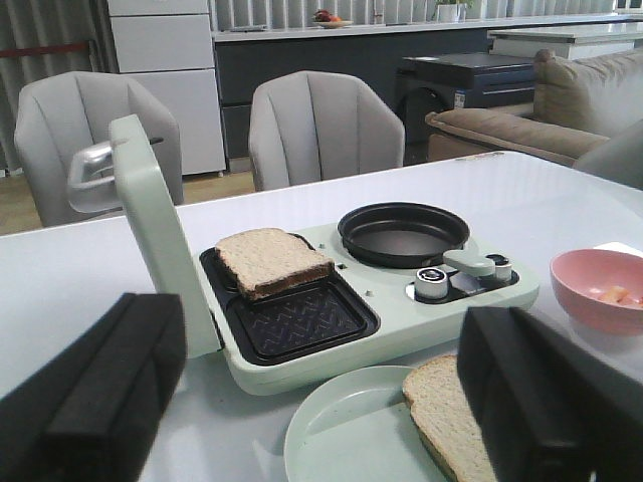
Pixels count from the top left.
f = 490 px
Which of pixel (227,242) and pixel (596,310) is at the greater distance from the camera?
pixel (227,242)

What's the length of the vector from pixel (229,262) to pixel (227,242)? Measure in cm.
5.4 cm

How far away does pixel (24,433) sit from the point where this was shot? Measure in cm.
6.6 cm

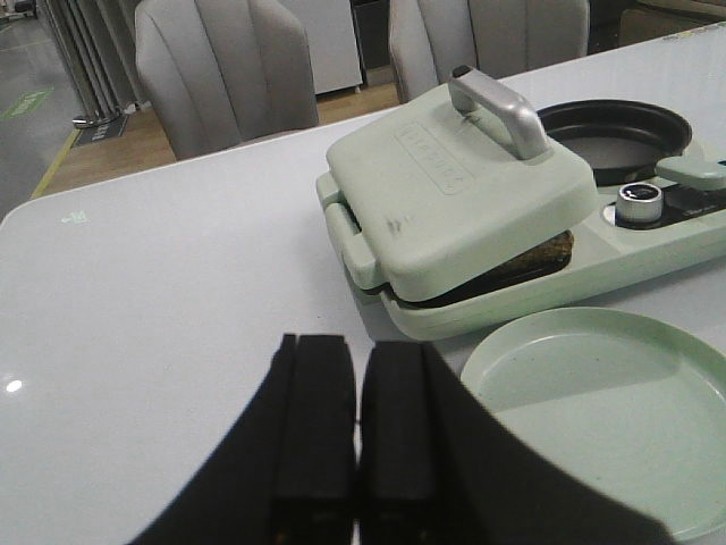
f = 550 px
Which of pixel (226,293) and pixel (98,265) is at the greater distance from the camera?
pixel (98,265)

What's the length of the vector from pixel (661,228) to pixel (77,424)? Measure in cm.
48.6 cm

How far away does pixel (77,424) sit from the point where this was shot? Measure in cm.
44.9 cm

